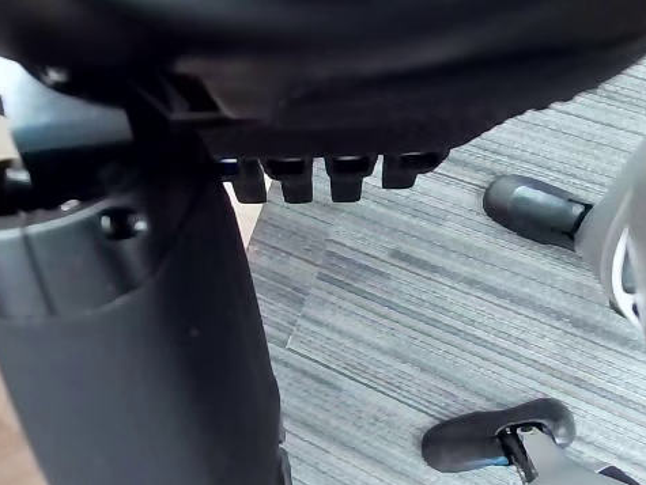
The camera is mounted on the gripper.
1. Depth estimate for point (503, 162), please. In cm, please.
around 57.6 cm
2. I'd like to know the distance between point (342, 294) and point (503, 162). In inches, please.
around 11.3 in
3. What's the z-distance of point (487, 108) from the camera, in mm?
around 64 mm
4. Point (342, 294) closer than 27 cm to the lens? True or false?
false
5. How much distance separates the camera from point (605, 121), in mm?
around 555 mm
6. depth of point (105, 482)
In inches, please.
around 2.3 in
